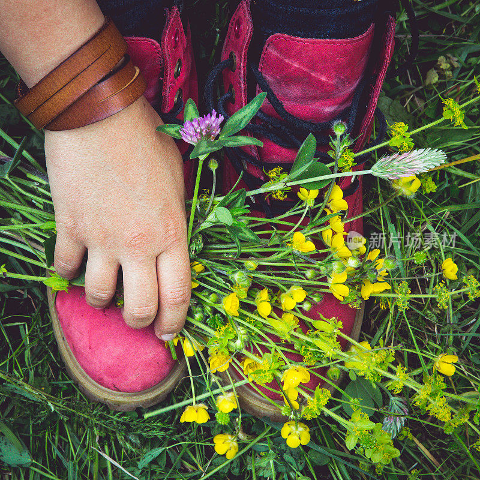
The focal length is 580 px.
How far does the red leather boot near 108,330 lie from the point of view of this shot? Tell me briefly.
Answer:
That's 14.4in.
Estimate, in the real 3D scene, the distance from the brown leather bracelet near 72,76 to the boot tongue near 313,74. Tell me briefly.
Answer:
5.5in or so.
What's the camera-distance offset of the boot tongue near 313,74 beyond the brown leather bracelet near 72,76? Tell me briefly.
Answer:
About 2.1in.
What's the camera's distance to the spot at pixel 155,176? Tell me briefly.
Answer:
The camera is 12.7in from the spot at pixel 155,176.
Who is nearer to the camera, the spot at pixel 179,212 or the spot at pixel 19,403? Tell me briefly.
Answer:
The closer one is the spot at pixel 179,212.
